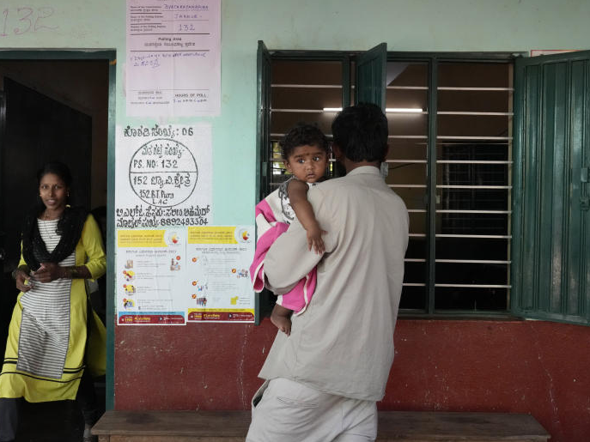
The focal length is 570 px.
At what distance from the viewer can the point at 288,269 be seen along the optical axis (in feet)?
6.61

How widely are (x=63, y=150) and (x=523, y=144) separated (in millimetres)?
4025

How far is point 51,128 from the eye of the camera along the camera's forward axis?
5.11 metres

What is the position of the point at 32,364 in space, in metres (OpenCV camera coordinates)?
(-1.50, 0.82, 3.19)

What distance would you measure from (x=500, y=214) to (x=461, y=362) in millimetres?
1264

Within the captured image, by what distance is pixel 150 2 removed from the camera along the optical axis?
3092 mm

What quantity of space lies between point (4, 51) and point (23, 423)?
2.72m

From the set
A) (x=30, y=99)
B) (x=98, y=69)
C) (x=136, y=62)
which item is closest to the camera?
(x=136, y=62)

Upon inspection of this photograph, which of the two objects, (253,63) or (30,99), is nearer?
(253,63)

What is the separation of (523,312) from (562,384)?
45 cm

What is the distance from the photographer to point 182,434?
2.74 m

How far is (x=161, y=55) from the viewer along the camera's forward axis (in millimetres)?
3093

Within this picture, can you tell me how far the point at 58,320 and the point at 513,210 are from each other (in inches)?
105

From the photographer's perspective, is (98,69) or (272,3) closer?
(272,3)

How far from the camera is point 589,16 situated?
10.4 ft

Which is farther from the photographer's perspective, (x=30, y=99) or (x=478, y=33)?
(x=30, y=99)

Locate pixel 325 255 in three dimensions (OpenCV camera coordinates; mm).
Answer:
(105, 122, 2026)

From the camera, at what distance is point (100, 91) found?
596cm

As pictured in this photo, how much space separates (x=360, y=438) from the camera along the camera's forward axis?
2.15m

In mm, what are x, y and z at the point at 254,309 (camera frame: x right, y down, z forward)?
(-222, 483, 3111)

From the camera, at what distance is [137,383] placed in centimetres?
311

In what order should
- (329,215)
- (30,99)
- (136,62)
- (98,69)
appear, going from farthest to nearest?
(98,69) → (30,99) → (136,62) → (329,215)

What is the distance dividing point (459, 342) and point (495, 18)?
177 cm
